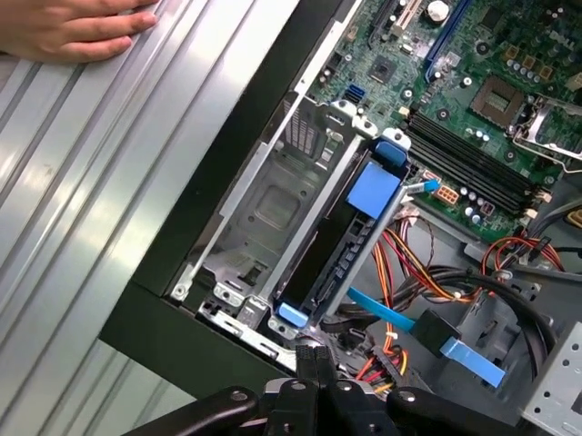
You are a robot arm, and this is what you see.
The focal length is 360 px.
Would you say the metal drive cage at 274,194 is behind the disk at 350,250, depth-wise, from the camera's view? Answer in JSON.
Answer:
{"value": true}
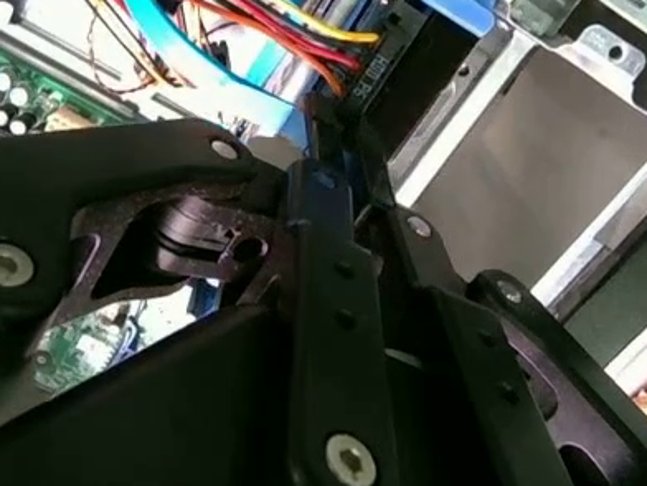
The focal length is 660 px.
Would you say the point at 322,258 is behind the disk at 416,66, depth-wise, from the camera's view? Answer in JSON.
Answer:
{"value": false}
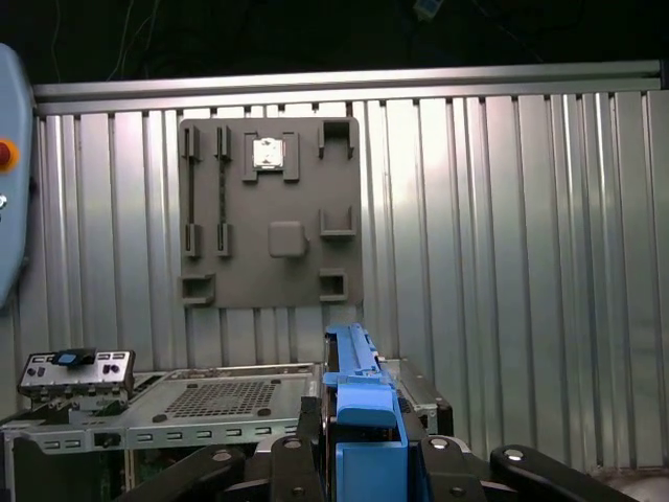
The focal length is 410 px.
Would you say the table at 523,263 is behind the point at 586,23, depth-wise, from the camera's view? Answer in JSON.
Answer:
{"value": false}
